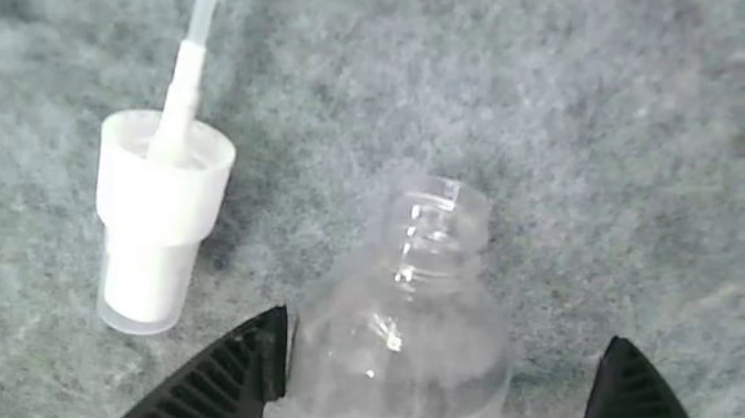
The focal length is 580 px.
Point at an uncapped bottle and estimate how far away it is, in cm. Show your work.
Location: (404, 353)
Opposite edges: (293, 349), (507, 388)
Span in pixels = √((507 − 293)² + (388 − 349)²) = 218 px
Physical span ≈ 5.4 cm
Distance = focal length × physical span / span in pixels = 580 × 5.4 / 218 = 14.4 cm
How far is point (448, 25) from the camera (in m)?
0.108
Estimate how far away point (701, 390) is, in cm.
14.0
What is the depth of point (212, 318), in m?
0.139
